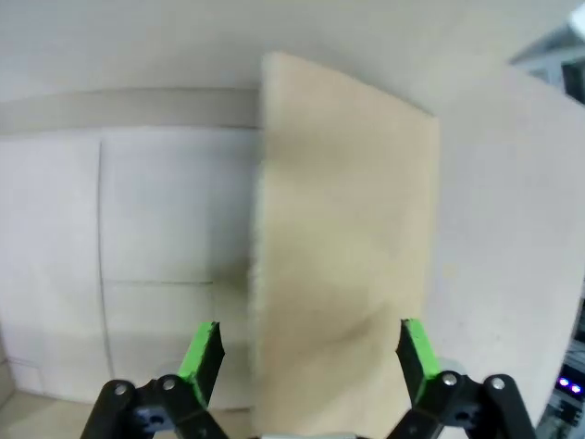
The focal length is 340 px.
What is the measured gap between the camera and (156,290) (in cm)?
24.8

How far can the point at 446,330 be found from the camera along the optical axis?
27.4cm

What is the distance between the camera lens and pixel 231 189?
9.79 inches

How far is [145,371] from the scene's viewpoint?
251 mm

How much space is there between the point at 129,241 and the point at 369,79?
0.23 meters

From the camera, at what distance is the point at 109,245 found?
0.24 meters

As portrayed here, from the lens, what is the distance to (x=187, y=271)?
25.0 centimetres

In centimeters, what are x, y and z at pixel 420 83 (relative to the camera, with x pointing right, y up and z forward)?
(10.5, 11.2, 24.9)

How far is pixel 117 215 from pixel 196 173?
7.2 cm

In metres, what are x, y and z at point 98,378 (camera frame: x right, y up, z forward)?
(-0.176, -0.143, 0.247)

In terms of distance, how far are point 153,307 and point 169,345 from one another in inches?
1.40

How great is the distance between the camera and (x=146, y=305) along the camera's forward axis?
0.25 metres

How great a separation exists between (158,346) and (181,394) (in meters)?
0.19

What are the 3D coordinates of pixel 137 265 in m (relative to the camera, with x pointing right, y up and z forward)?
(-0.122, -0.035, 0.245)

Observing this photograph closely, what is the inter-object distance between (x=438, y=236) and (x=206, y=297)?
0.19m

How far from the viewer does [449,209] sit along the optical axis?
0.860 ft

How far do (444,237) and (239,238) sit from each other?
168mm

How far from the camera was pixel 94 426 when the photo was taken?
7.6 centimetres
